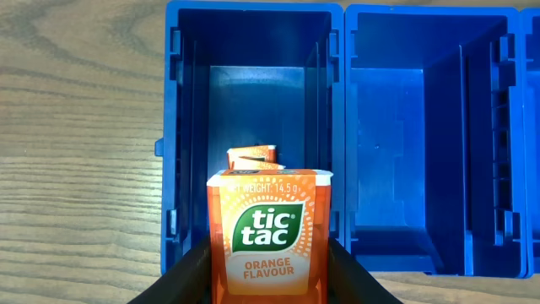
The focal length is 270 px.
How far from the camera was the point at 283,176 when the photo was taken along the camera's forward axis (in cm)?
7.5

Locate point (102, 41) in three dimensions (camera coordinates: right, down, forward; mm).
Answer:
(-139, -96, 234)

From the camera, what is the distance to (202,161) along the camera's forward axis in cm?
20.5

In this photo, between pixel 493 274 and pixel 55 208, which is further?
pixel 55 208

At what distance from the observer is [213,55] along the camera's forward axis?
205 millimetres

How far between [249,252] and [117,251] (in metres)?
0.198

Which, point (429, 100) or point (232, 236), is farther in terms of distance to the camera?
point (429, 100)

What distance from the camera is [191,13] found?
0.152 m

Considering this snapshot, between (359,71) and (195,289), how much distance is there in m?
0.210

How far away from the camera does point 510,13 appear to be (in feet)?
0.499

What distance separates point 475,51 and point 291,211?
18.0 centimetres

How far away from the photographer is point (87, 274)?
22.4 cm

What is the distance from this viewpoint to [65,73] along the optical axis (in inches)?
9.15

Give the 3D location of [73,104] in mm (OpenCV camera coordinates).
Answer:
(-162, -41, 231)

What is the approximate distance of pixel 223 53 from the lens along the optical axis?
0.661 feet

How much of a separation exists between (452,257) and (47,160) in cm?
32.6

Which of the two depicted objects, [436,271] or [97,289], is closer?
[436,271]

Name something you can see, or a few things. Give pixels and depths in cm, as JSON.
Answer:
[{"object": "candy box", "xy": [270, 228], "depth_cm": 7.5}]
